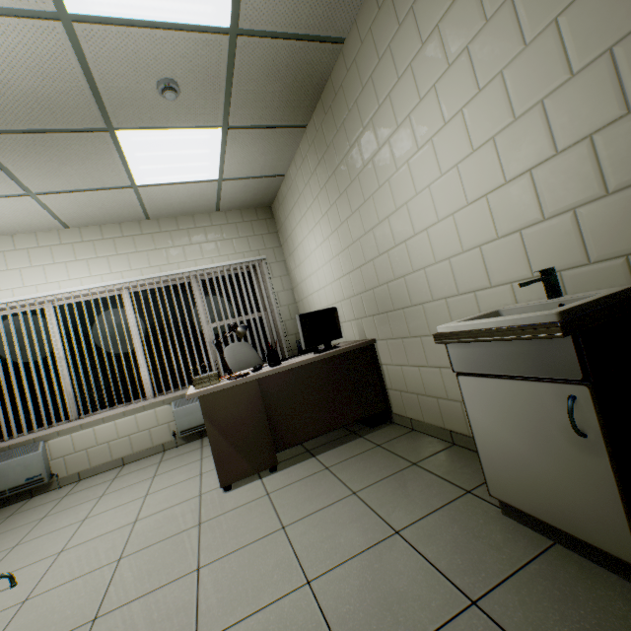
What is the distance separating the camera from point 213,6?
202 cm

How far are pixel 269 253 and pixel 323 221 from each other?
1.81 m

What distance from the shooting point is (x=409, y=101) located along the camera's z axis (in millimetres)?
2070

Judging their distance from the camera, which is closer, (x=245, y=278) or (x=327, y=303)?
(x=327, y=303)

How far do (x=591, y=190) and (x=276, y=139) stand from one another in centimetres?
312

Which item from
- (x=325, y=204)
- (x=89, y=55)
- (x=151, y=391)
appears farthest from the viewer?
(x=151, y=391)

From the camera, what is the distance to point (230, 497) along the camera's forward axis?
2506mm

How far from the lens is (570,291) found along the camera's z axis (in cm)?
146

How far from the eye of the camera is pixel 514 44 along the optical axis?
1.44 metres

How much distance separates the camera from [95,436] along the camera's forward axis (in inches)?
163

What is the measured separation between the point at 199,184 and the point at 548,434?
170 inches

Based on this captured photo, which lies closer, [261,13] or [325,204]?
[261,13]

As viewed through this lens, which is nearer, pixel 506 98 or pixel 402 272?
pixel 506 98

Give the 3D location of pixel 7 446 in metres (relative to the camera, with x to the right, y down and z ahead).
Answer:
(-3.76, 1.59, 3.85)

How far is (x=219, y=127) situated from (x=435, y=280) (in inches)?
102

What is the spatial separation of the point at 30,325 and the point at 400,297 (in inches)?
189

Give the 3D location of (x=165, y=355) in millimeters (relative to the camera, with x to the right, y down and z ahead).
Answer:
(-2239, 595, 4699)

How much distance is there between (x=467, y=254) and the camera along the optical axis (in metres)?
1.93

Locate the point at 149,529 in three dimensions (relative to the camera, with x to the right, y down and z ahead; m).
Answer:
(-1.23, 1.58, 2.33)

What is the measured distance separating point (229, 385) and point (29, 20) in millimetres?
2625

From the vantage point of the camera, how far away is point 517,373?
1264mm

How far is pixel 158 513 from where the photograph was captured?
2.56 meters

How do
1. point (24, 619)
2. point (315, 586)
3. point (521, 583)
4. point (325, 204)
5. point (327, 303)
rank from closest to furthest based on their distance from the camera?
point (521, 583) → point (315, 586) → point (24, 619) → point (325, 204) → point (327, 303)
